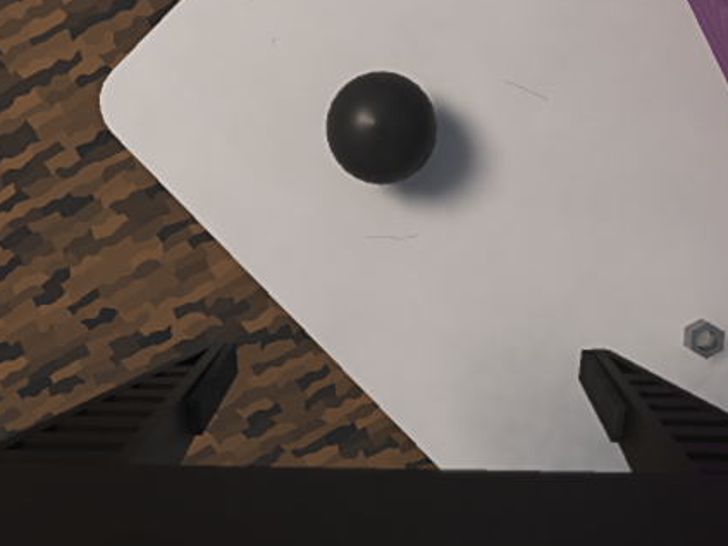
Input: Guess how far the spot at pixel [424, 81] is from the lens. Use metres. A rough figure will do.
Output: 0.23
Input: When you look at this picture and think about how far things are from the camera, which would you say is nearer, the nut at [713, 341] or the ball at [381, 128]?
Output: ball
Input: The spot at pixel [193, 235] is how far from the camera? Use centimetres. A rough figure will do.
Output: 103
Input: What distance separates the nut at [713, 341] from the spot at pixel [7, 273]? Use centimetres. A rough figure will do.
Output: 113
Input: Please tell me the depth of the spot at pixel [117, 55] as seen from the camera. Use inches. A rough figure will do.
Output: 39
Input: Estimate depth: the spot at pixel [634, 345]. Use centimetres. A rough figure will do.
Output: 23
